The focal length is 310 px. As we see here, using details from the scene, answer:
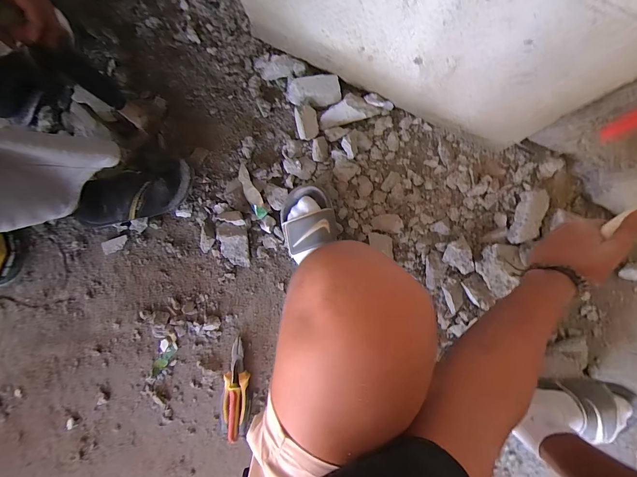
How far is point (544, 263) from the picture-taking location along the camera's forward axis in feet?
1.282

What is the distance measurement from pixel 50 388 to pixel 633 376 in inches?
48.06

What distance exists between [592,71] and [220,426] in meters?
0.840

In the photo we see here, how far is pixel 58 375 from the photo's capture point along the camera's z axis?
2.242 ft

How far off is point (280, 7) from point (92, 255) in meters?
0.649

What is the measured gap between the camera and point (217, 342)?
2.227ft

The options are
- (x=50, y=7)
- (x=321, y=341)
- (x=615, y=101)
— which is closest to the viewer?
(x=321, y=341)

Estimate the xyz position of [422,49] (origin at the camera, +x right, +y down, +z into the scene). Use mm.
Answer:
(150, -274, 451)

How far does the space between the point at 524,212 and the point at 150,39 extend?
0.851 meters

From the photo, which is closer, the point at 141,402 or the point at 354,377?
the point at 354,377

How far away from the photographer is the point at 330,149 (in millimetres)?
646

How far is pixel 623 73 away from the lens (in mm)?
342

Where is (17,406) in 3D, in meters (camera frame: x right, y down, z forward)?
(-0.611, 0.342, 0.635)

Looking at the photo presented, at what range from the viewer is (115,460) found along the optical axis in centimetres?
66.2

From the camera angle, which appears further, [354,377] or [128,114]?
[128,114]

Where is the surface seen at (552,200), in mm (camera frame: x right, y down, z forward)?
(465, -75, 622)

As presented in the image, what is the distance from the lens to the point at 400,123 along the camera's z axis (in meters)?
0.649

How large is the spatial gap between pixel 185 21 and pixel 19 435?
39.11 inches

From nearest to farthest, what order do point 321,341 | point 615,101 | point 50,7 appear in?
1. point 321,341
2. point 615,101
3. point 50,7

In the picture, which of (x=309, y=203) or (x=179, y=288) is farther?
(x=179, y=288)

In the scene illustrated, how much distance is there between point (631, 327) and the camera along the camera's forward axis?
0.640 metres

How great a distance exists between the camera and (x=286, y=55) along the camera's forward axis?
65.1 centimetres

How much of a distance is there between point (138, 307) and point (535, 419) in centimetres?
78.8
